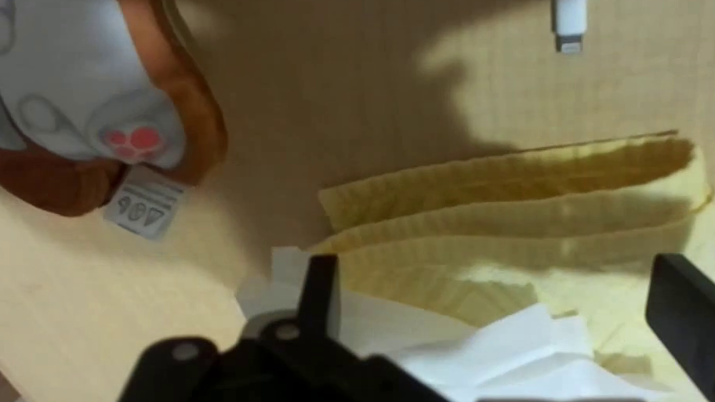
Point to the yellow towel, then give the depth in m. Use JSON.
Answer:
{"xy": [513, 212], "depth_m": 0.200}

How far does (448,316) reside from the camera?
19.8 centimetres

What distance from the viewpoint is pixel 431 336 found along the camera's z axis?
0.640ft

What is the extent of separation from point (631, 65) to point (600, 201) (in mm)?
46

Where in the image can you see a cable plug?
(571, 13)

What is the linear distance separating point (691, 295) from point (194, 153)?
0.518 ft

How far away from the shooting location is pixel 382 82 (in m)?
0.220

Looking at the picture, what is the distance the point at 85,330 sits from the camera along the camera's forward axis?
1.341ft

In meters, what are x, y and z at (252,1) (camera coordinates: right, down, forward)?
(-0.039, -0.074, 0.220)

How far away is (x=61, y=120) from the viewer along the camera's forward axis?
0.650ft

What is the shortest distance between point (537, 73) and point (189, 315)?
0.840 feet

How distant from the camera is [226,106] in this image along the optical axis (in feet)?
0.826

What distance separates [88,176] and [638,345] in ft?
0.736

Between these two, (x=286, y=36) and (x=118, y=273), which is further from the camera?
(x=118, y=273)

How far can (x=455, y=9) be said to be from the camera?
196mm

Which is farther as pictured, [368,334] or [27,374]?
[27,374]

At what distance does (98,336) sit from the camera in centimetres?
40.9

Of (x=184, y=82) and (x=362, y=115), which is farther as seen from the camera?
(x=362, y=115)

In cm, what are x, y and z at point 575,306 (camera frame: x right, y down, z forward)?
(7.7, 3.7, 19.7)
